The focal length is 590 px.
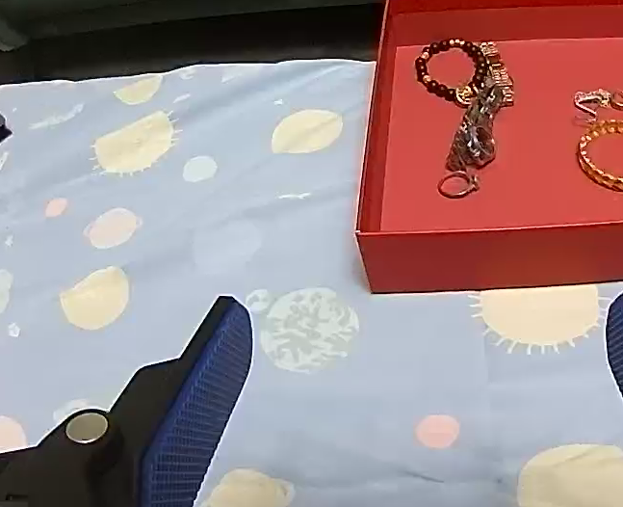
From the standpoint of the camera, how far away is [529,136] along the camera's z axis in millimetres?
359

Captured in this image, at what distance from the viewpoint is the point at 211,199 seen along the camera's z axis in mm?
383

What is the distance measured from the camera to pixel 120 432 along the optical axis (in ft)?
0.269

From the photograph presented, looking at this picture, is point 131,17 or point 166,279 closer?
point 166,279

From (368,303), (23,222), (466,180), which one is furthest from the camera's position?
(23,222)

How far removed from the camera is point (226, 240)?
0.358 meters

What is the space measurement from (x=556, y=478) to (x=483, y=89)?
0.883ft

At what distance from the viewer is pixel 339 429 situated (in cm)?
26.9

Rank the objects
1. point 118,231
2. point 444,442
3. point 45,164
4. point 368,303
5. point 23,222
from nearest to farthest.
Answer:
point 444,442 < point 368,303 < point 118,231 < point 23,222 < point 45,164

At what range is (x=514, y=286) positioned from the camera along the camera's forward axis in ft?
0.954

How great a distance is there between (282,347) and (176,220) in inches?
4.77

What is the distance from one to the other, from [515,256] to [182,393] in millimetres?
217

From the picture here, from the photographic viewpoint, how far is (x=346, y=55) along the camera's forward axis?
3.746 feet

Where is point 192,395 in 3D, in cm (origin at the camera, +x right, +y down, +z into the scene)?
(-1.9, 2.3, 9.2)

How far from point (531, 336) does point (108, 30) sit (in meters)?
1.462

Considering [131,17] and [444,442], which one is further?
[131,17]

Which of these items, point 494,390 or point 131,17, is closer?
point 494,390

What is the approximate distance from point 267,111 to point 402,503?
0.289 meters

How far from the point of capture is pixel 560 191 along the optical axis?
32.5 cm

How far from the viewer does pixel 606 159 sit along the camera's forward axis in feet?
1.087

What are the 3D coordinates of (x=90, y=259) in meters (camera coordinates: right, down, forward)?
(-0.144, 0.008, 0.371)

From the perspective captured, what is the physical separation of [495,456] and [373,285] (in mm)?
107

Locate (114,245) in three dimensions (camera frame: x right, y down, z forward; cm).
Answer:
(-12.9, -0.2, 37.4)
